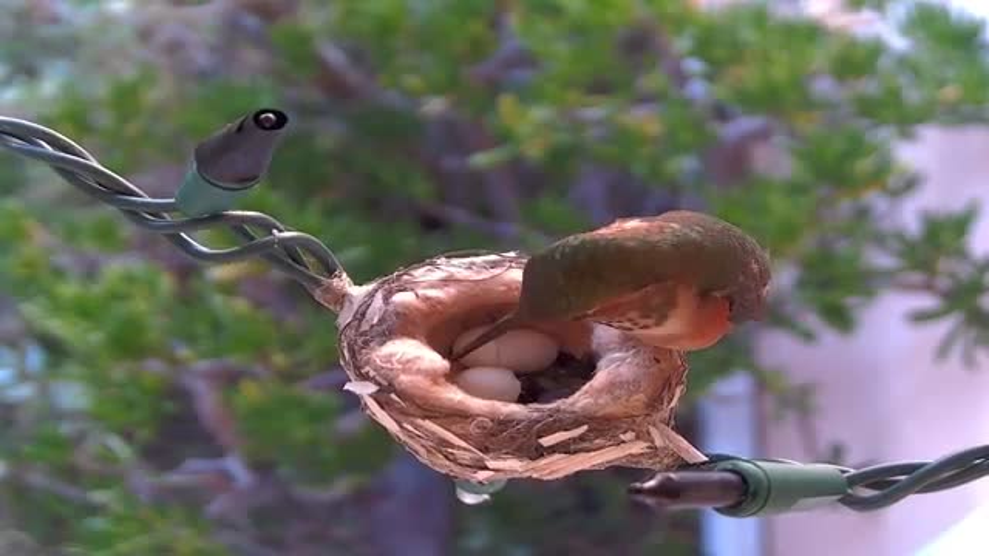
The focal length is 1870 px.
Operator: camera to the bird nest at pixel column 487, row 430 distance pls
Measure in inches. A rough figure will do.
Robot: 8 in.
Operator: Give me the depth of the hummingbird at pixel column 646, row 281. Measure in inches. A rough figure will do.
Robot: 8 in.
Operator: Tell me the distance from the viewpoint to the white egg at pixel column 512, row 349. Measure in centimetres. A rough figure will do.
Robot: 22 cm.
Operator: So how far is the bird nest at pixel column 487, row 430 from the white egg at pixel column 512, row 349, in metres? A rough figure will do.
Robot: 0.02 m.
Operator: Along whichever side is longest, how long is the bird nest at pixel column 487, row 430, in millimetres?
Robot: 46 mm.
